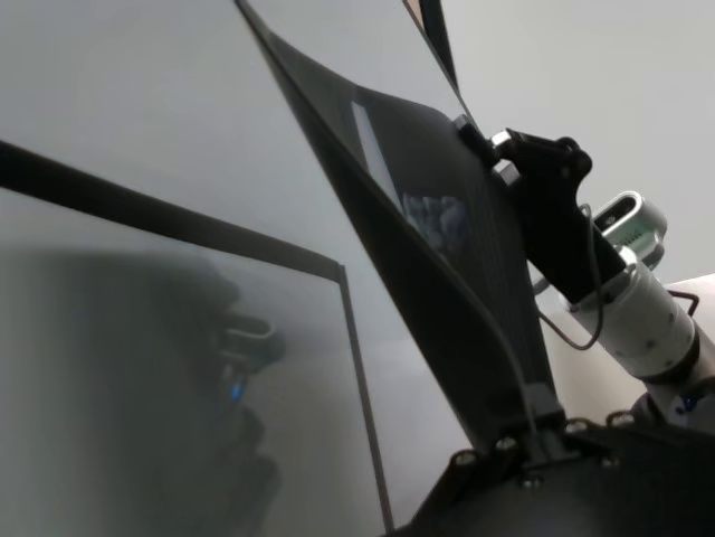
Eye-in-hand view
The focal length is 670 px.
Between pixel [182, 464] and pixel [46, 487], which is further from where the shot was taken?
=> pixel [182, 464]
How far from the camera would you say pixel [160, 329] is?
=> 31.5 centimetres
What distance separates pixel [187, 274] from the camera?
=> 33.9 centimetres
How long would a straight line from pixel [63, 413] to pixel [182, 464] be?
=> 7.2 centimetres
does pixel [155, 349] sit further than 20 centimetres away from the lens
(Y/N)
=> Y
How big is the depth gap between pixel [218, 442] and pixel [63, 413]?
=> 8.2 centimetres
